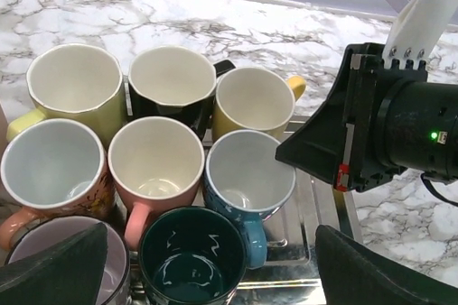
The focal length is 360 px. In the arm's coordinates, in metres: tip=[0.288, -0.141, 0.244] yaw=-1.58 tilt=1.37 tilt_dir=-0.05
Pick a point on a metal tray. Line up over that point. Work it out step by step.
Metal tray: pixel (281, 294)
Where the gripper would land: (186, 297)
Gap right in the picture ≈ 0.106 m
Gap up in the picture ≈ 0.023 m
Picture right, in the arm's axes = (cos(yaw), sin(yaw)) = (cos(-1.58), sin(-1.58)) = (-0.009, -1.000)
Picture up, in the arm's axes = (-sin(yaw), cos(yaw)) = (1.000, -0.009)
Move = gap right * picture right + gap up * picture up = 0.106 * (-0.009, -1.000) + 0.023 * (1.000, -0.009) = (0.022, -0.106) m
Target = tip + move = (0.288, -0.141) + (0.022, -0.106) = (0.310, -0.247) m
Length of the move = sqrt(0.022^2 + (-0.106)^2) = 0.108 m
Lined up before moving (within 0.02 m)? 0.108 >= 0.02, so no
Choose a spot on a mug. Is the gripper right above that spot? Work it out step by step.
Mug: pixel (76, 79)
Where the gripper would land: (186, 297)
Gap right in the picture ≈ -0.114 m
Gap up in the picture ≈ 0.192 m
Picture right, in the arm's axes = (cos(yaw), sin(yaw)) = (cos(-1.58), sin(-1.58)) = (-0.009, -1.000)
Picture up, in the arm's axes = (-sin(yaw), cos(yaw)) = (1.000, -0.009)
Move = gap right * picture right + gap up * picture up = -0.114 * (-0.009, -1.000) + 0.192 * (1.000, -0.009) = (0.193, 0.112) m
Target = tip + move = (0.288, -0.141) + (0.193, 0.112) = (0.481, -0.029) m
Length of the move = sqrt(0.193^2 + 0.112^2) = 0.223 m
Lined up (within 0.02 m)? 0.223 >= 0.02, so no
